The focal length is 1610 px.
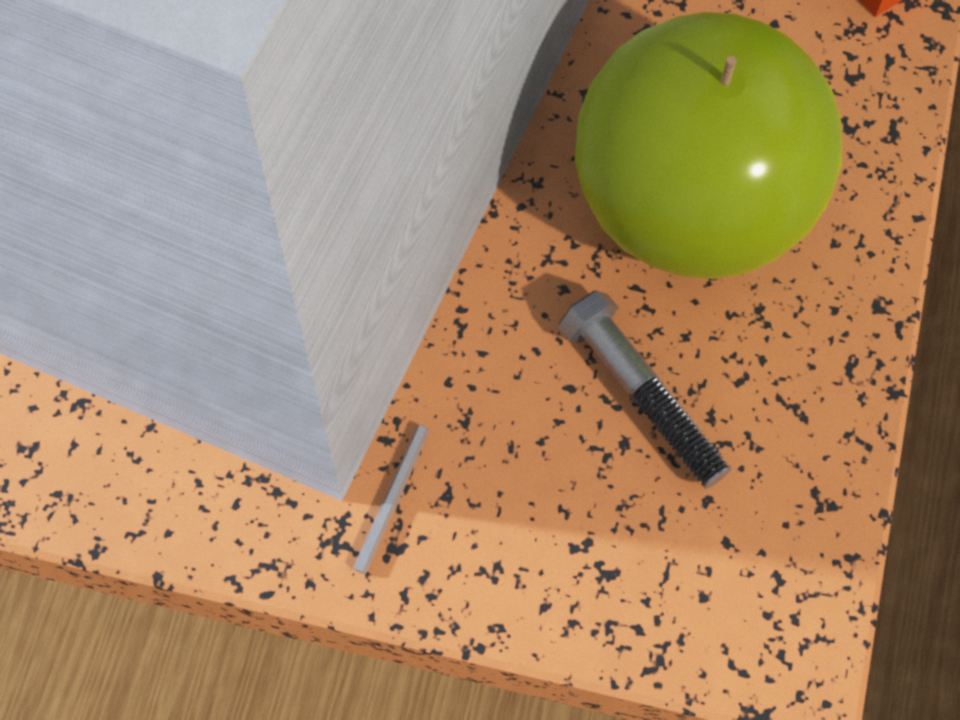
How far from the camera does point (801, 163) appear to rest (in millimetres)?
427

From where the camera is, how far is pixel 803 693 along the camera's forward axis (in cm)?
43.2

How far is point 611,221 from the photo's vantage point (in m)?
0.446

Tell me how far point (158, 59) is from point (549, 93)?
0.853 feet

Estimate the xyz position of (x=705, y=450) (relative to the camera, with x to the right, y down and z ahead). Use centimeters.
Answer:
(6.2, 2.5, 44.6)

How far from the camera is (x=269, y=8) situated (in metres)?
0.252

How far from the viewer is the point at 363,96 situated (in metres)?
0.315

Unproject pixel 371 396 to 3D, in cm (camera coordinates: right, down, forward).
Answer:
(-2.9, 1.0, 43.4)

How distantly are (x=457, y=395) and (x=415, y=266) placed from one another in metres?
0.055

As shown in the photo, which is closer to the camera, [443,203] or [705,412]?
[443,203]

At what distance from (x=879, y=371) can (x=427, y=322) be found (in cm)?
13.2

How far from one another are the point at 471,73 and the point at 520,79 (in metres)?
0.064

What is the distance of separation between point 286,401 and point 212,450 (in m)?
0.075

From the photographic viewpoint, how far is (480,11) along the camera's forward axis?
0.380 m

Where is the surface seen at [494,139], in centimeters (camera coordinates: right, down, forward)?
(0.4, -6.2, 45.6)

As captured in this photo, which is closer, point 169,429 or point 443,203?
point 443,203

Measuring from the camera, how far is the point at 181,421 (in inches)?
17.64

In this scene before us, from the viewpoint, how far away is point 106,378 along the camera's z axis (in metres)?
0.441

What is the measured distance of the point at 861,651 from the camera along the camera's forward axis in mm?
437

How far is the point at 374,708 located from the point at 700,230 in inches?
27.37
